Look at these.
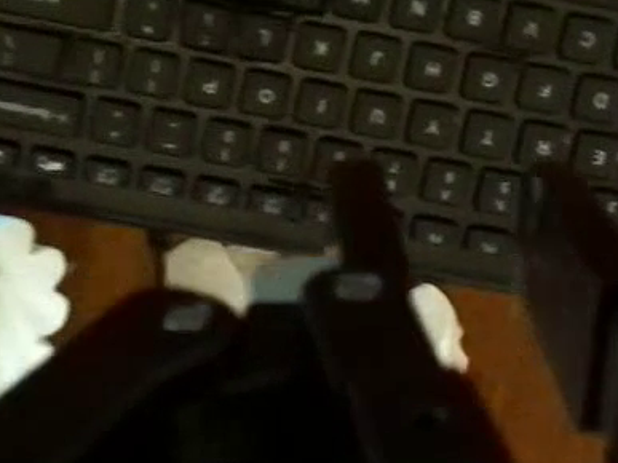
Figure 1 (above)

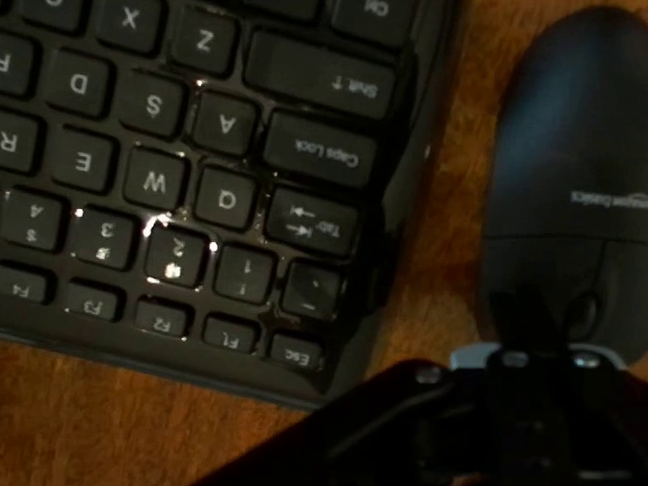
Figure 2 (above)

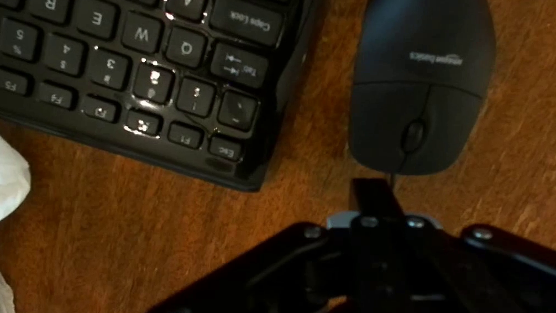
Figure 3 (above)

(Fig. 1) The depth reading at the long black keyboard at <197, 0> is 374 millimeters.
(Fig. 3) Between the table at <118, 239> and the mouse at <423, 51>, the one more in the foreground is the mouse.
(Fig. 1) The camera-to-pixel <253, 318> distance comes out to 132 millimeters.
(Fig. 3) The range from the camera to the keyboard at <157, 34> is 172 millimeters.
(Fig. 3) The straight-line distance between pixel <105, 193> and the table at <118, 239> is 28 millimeters.
